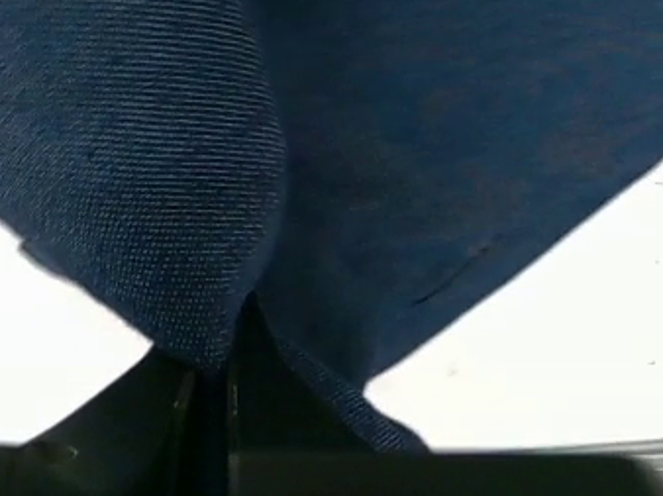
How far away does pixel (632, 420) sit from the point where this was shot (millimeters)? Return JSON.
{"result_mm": 385}

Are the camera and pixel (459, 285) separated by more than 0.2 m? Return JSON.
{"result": true}

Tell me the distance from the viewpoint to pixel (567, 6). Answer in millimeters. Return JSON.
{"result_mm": 237}

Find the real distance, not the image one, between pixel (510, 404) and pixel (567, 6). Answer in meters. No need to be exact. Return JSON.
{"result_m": 0.20}

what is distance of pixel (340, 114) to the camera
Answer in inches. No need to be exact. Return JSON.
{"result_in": 9}

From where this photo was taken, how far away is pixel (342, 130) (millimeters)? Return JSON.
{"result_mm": 241}

